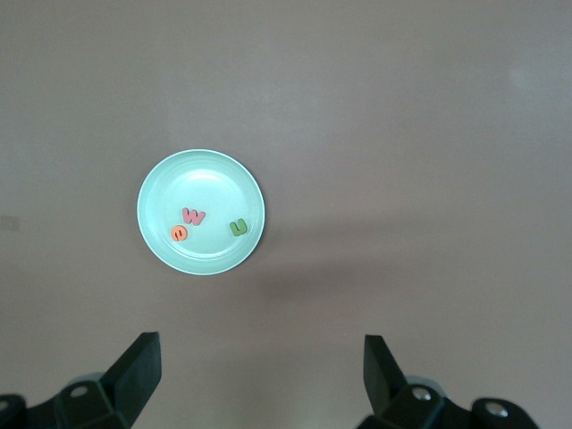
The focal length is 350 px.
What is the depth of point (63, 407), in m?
0.099
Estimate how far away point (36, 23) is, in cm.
51.5
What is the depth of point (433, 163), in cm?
55.4
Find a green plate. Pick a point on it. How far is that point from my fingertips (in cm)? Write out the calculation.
Where the fingertips would meet: pixel (265, 341), depth ~ 16.4 cm
Green plate: pixel (214, 179), depth ~ 54.9 cm
Forward = object depth - fingertip depth = 54.9 - 16.4 = 38.5 cm
Right of the fingertips ~ -10.7 cm
Down from the fingertips ~ -11.8 cm
Straight-line distance = sqrt(forward**2 + right**2 + down**2) = sqrt(38.5**2 + (-10.7)**2 + (-11.8)**2) = 41.7 cm
